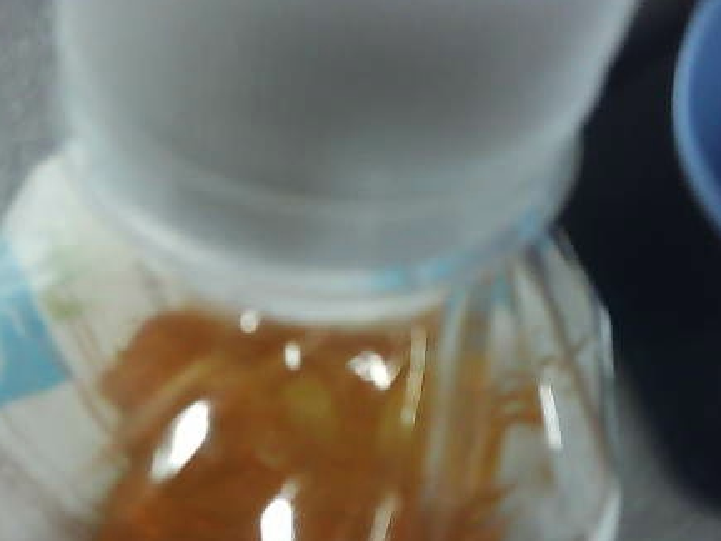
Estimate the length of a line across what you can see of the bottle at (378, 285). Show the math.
Actual size ≈ 20.5 cm
Endpoints: (26, 254), (598, 305)
Size in the image = √((598 − 26)² + (305 − 254)²) = 574 px
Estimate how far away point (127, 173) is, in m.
0.302
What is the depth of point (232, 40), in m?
0.292
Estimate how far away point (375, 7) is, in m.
0.289
